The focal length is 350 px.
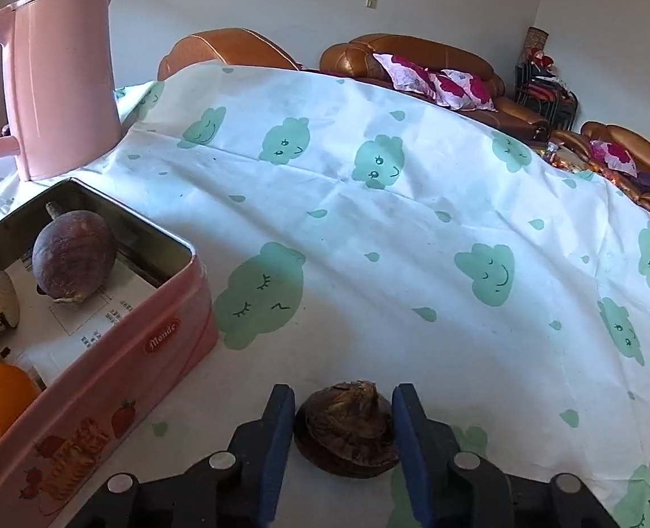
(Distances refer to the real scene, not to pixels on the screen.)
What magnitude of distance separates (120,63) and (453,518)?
8.042 ft

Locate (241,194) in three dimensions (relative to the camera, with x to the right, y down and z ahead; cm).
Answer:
(-6.5, -5.5, 26.0)

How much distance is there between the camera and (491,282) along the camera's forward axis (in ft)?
0.696

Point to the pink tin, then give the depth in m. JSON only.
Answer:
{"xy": [99, 401], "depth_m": 0.096}

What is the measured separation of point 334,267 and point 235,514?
0.155m

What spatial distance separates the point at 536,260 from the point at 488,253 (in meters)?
0.039

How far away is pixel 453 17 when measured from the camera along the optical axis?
2582mm

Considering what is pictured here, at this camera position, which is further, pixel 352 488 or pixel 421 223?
pixel 421 223

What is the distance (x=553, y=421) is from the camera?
134mm

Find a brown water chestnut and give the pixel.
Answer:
(348,435)

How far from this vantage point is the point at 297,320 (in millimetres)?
169

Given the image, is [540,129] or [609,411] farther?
[540,129]

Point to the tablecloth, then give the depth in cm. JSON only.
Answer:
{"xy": [449, 232], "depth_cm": 25.3}

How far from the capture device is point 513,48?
10.331ft

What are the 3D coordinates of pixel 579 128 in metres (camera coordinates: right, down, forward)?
(2.922, -1.706, 3.045)

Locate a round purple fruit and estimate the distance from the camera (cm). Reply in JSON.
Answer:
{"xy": [73, 254], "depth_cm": 13.4}

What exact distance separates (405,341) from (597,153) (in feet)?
11.265

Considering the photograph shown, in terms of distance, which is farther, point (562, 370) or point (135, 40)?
point (135, 40)

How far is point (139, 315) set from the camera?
10.6 cm

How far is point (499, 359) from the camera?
163 mm

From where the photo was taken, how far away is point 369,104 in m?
0.312
